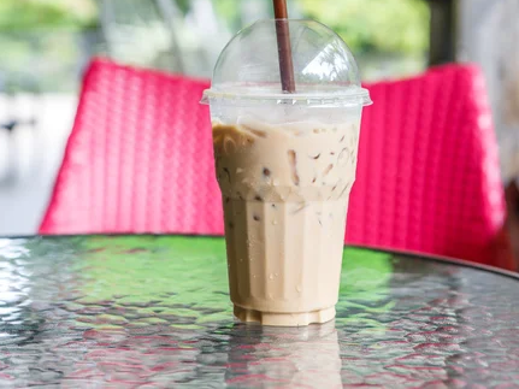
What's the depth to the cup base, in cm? about 79.0 centimeters
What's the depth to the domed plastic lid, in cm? about 79.1 centimeters
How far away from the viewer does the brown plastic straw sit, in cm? about 79.7 centimeters
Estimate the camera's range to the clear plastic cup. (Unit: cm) about 78.1 centimeters
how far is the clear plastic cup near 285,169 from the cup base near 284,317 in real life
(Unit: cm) about 8.7 centimeters
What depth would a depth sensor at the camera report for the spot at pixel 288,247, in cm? about 79.3 centimeters
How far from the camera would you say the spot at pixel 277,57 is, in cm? about 79.1 centimeters
